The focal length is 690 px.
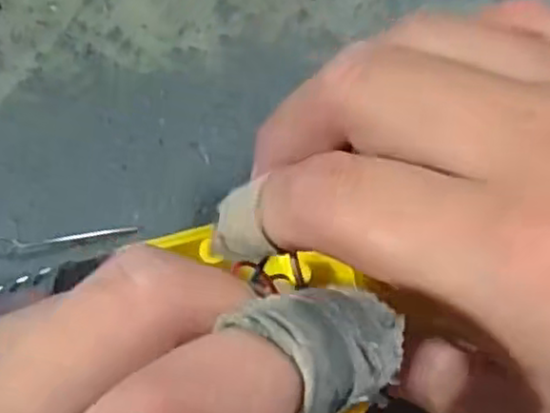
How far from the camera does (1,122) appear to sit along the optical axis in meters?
0.214

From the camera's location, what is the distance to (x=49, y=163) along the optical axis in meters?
0.211

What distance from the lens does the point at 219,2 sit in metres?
0.221

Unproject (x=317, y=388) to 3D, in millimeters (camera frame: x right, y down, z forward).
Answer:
(6, 26, 96)

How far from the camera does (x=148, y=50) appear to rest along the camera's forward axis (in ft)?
0.713

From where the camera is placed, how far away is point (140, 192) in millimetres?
210

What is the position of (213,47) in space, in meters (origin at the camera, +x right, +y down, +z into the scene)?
(-0.019, -0.048, 0.219)

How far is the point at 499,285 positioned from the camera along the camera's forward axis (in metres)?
0.113

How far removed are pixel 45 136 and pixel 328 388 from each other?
0.148 m

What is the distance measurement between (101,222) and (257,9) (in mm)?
81

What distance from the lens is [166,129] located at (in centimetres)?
21.4

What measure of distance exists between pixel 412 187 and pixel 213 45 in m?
0.116

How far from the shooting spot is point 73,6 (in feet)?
0.717

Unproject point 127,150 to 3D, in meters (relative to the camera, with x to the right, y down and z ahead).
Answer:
(-0.045, -0.016, 0.212)

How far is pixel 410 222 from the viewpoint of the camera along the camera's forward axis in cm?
11.9
